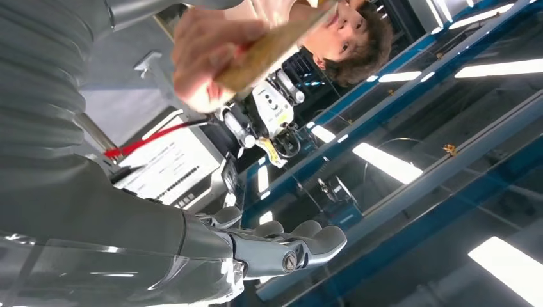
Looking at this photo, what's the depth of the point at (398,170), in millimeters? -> That's 2716 mm.
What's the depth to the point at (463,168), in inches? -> 92 in from the camera.
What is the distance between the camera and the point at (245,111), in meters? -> The point at (245,111) sits about 2.16 m away.
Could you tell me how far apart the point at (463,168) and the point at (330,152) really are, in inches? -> My estimate is 96 in.
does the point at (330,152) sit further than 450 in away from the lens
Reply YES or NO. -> NO.
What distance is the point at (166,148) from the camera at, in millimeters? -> The camera is 6507 mm from the point at (166,148).
